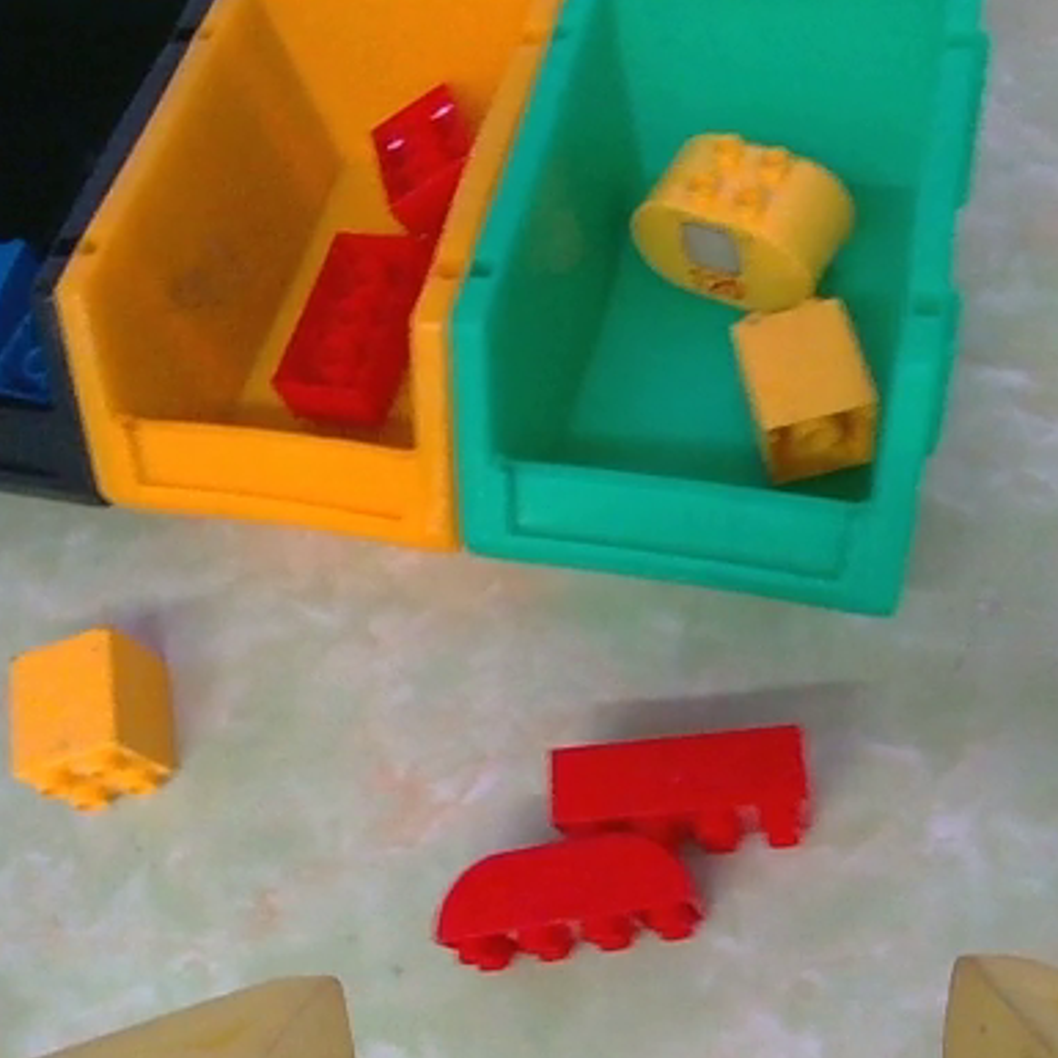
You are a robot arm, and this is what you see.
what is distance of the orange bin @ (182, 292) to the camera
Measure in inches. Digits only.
13.3
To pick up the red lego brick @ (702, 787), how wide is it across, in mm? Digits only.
25
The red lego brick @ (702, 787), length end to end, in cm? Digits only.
6.2
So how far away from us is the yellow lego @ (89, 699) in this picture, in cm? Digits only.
30.0
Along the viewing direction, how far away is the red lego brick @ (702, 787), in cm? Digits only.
26.0
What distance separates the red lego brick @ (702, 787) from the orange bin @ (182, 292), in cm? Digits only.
22.7
